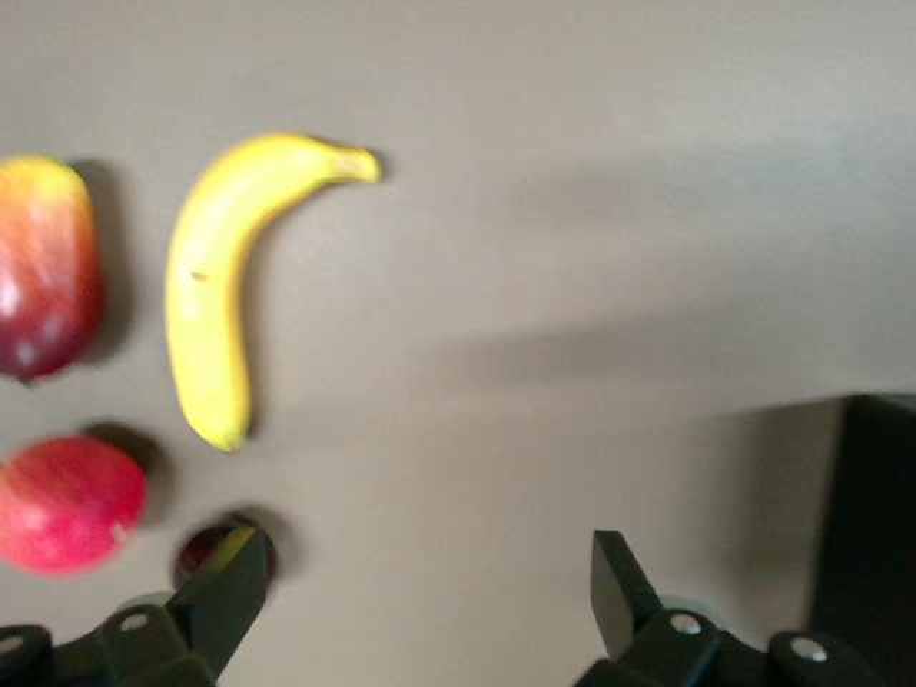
Input: How far ahead of the fingertips is the box seen at (873, 544), measured along the gripper's pointing direction?
A. 6 in
B. 18 in
C. 10 in
Output: A. 6 in
Input: How far ahead of the fingertips is the red-and-yellow mango seen at (45, 265), measured along the gripper's pointing direction?
A. 12 in
B. 5 in
C. 18 in
D. 8 in
Output: B. 5 in
Input: How far ahead of the fingertips is the pinkish-red round fruit seen at (65, 501), measured along the gripper's pointing direction?
A. 2 in
B. 5 in
Output: B. 5 in
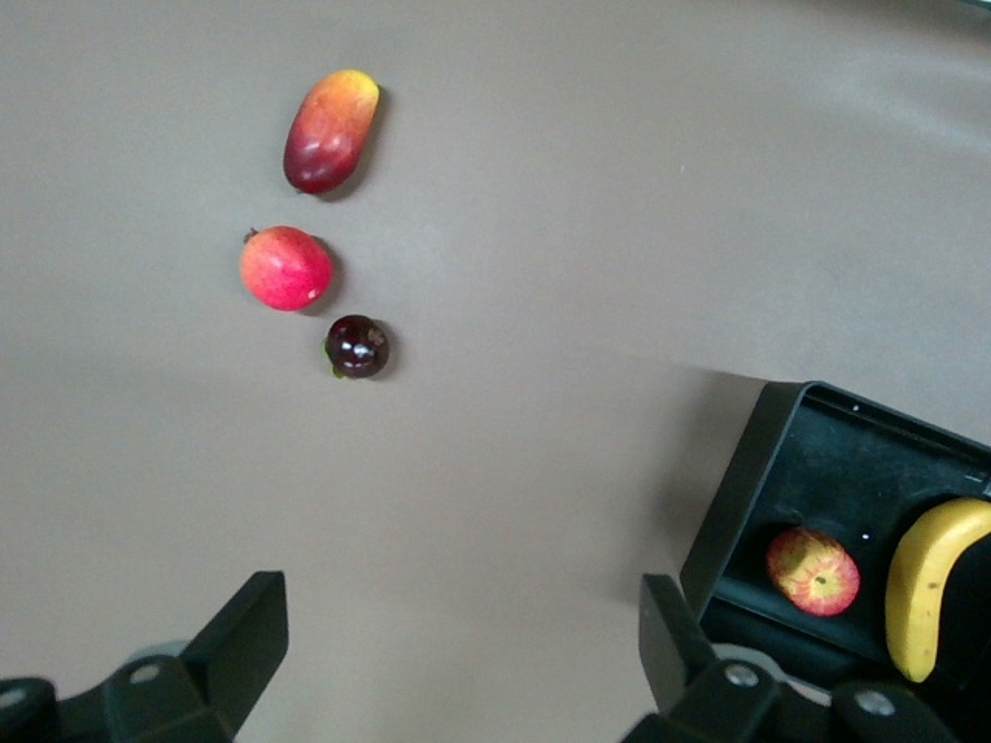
Input: How far ahead of the fingertips is the box seen at (759, 479), measured along the gripper's pointing direction?
A. 13 in
B. 22 in
Output: A. 13 in
